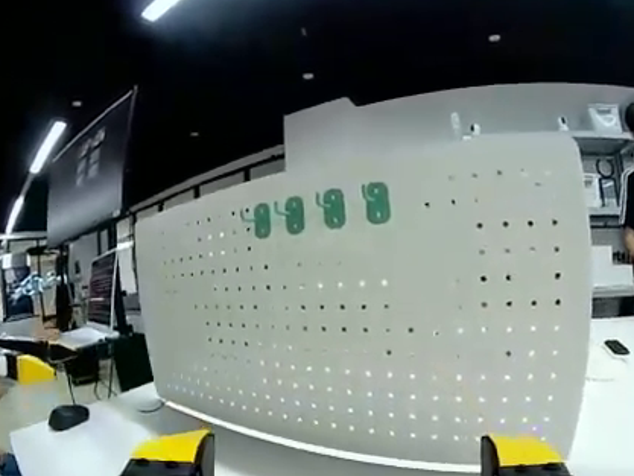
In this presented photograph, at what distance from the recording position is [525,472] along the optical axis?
0.189ft

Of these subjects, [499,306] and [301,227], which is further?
[301,227]

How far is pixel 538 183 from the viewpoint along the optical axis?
0.257 meters

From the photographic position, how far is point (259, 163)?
402.7 centimetres

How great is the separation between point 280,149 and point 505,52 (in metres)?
2.743

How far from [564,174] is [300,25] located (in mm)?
2483

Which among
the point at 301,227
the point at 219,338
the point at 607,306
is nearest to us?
the point at 301,227

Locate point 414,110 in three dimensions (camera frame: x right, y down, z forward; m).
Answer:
(0.887, -1.241, 2.799)

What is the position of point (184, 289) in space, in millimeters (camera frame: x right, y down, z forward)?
(-218, 79, 494)

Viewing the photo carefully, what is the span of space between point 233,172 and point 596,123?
410.2 cm

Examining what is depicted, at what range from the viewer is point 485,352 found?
27.6 cm

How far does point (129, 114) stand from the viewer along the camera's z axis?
0.705m

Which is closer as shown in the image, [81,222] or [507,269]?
[507,269]

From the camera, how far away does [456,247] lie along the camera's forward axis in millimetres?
297

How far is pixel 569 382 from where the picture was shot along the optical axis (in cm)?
22.7

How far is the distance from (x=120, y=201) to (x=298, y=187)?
546 mm

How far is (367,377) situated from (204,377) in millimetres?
291

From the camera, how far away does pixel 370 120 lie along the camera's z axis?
117.63 inches

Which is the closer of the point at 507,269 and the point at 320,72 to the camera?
the point at 507,269

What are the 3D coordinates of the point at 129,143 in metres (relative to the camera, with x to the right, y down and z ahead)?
(-0.480, -0.259, 0.706)

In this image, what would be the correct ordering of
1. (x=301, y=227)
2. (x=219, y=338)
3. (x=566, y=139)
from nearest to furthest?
(x=566, y=139) → (x=301, y=227) → (x=219, y=338)

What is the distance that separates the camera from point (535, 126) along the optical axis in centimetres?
225.2

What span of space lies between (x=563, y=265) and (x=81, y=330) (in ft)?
4.077
